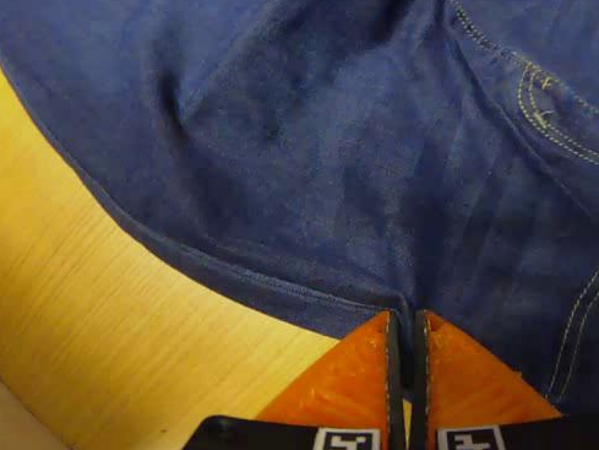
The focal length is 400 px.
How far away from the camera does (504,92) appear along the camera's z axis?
161mm

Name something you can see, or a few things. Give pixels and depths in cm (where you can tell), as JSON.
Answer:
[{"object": "table", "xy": [25, 245]}, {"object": "jeans", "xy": [355, 112], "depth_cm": 17.0}]

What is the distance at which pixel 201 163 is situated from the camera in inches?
6.77

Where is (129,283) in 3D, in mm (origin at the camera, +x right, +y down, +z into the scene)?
(-81, 34, 171)

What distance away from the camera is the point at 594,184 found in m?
0.149

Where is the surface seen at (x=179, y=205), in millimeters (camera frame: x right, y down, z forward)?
(-53, -8, 168)

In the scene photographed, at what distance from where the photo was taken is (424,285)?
0.154 meters

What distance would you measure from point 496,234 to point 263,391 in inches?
5.06

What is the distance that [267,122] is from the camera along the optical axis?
172 millimetres

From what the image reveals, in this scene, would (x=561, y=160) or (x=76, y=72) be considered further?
(x=76, y=72)

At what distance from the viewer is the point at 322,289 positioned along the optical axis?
0.516 ft

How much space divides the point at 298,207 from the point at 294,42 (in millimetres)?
90

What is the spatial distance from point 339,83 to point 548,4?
15.7 centimetres

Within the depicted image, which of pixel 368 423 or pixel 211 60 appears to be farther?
pixel 211 60

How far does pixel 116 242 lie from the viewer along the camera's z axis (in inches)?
6.90

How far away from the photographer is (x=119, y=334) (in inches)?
6.60

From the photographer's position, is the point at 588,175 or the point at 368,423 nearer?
the point at 368,423

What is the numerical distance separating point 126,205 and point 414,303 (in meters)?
0.137
